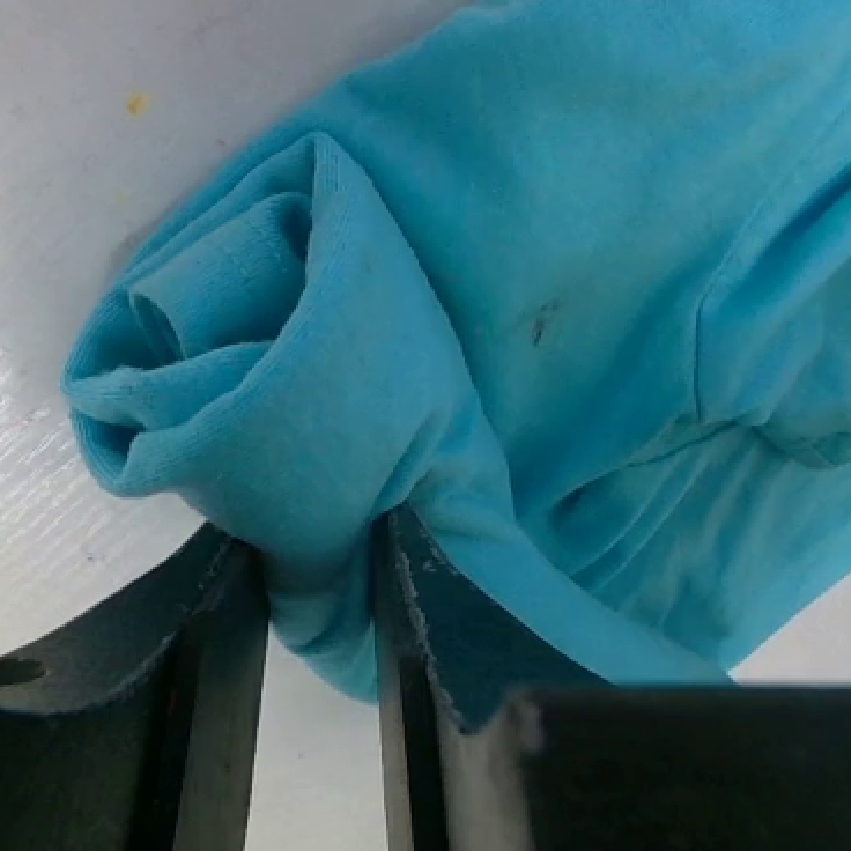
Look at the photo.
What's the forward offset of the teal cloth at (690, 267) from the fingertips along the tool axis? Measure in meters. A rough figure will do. About 0.04 m
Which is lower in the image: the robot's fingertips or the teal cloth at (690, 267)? The robot's fingertips
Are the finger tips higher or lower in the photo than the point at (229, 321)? Lower
